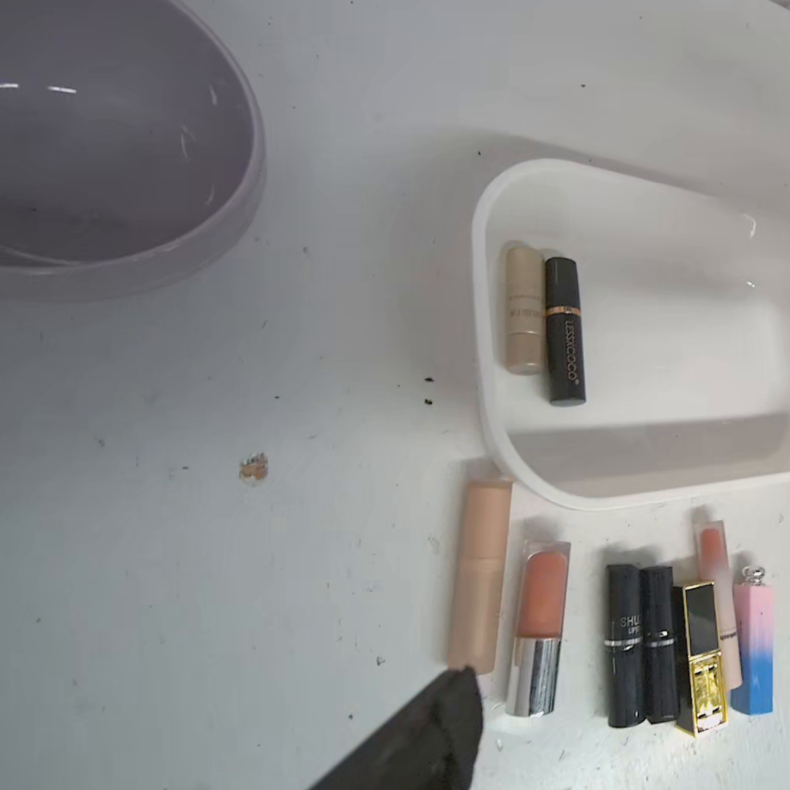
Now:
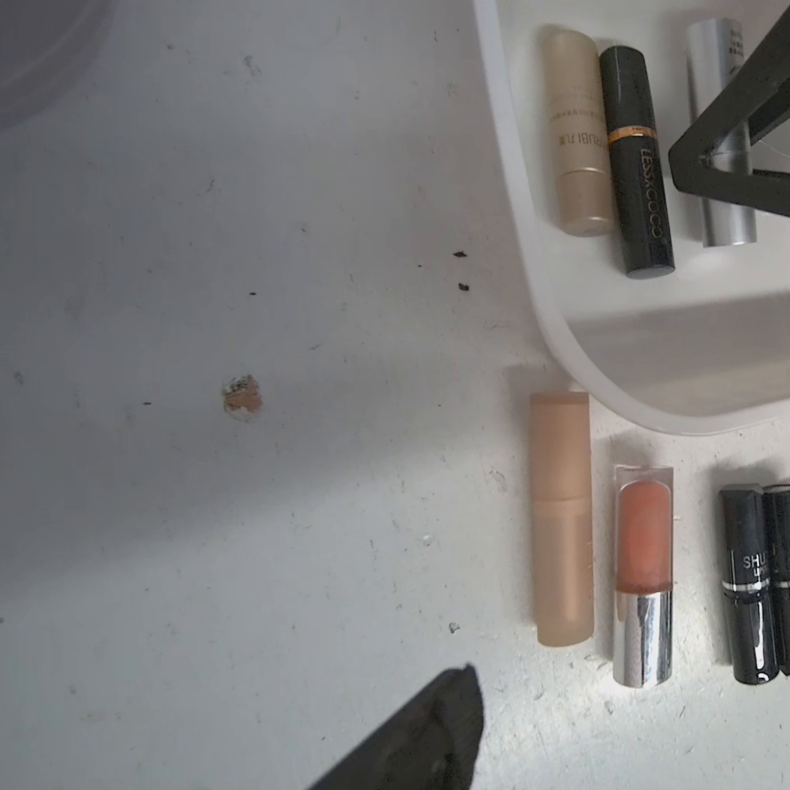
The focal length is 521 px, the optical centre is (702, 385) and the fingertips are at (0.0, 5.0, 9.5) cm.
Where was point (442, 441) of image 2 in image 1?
[395, 512]
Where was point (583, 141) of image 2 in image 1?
[527, 314]
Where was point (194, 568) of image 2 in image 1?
[190, 593]
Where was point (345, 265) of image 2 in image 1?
[345, 382]
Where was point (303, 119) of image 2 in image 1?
[335, 287]
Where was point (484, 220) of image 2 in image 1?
[451, 358]
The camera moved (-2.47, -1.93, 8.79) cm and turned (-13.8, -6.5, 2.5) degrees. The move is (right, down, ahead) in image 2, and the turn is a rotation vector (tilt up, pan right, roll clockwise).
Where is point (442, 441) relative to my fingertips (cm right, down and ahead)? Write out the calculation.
In image 1: (395, 512)
Lens distortion: small, but non-square pixels can throw off triangulation
Depth by eye ≈ 18.6 cm
Right of the camera ≈ -9.4 cm
Down from the camera ≈ 1.9 cm
From the fingertips = (right, down, depth) - fingertips = (-9.4, 1.9, 18.6) - (0.0, 5.0, 9.5) = (-9.4, -3.1, 9.1) cm
If I closed now, would that point be between the fingertips? no
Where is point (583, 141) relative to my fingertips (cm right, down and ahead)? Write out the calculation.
In image 1: (527, 314)
Lens distortion: small, but non-square pixels can throw off triangulation
Depth by eye ≈ 20.4 cm
Right of the camera ≈ -4.7 cm
Down from the camera ≈ -9.0 cm
From the fingertips = (right, down, depth) - fingertips = (-4.7, -9.0, 20.4) - (0.0, 5.0, 9.5) = (-4.7, -14.0, 10.9) cm
If I closed now, would that point be between the fingertips? no
